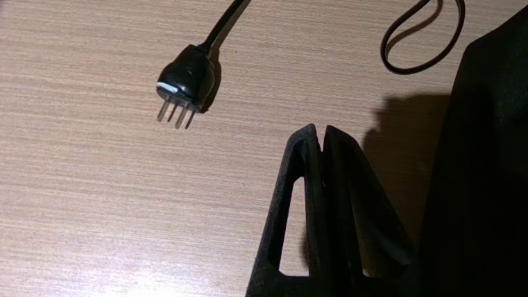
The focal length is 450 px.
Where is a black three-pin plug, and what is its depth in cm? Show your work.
Pixel: (187, 79)
Edges: (168, 122), (204, 49)
Size in pixels = √((204 − 168)² + (122 − 49)²) = 81 px
True size ≈ 5.2 cm
Distance = focal length × true size / size in pixels = 450 × 5.2 / 81 = 28.9 cm
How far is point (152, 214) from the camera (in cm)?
27.1
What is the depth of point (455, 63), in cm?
29.6
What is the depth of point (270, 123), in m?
0.285
